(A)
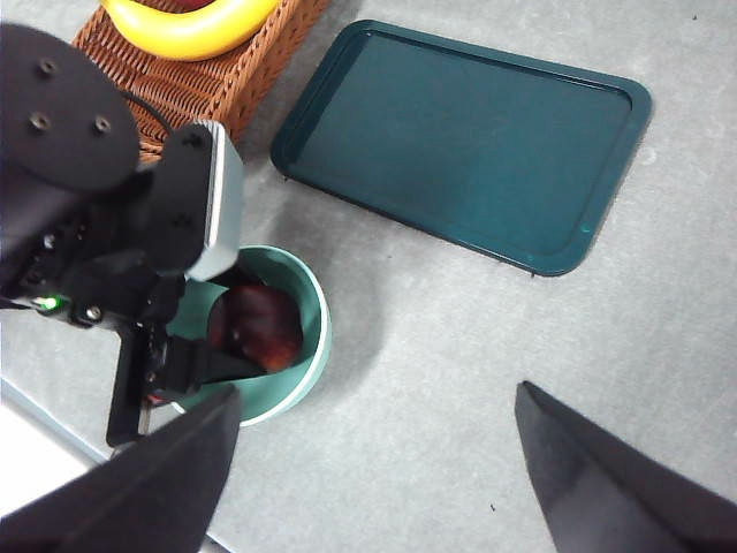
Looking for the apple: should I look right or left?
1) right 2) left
2)
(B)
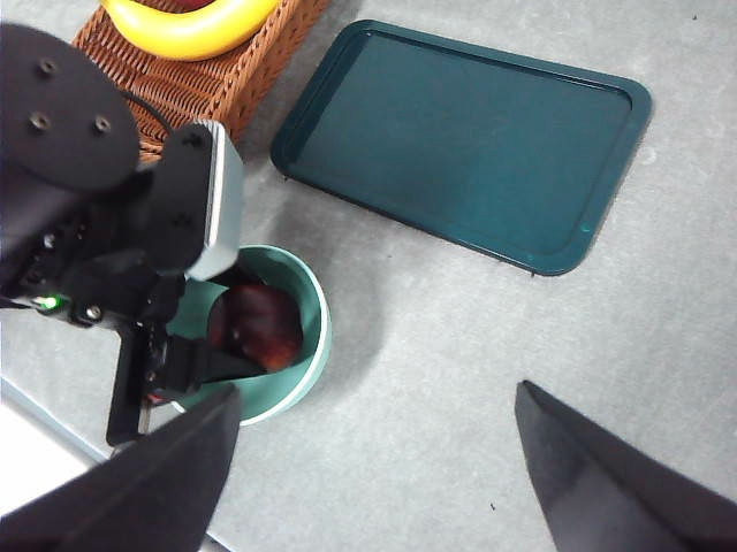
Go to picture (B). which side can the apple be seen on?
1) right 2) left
2)
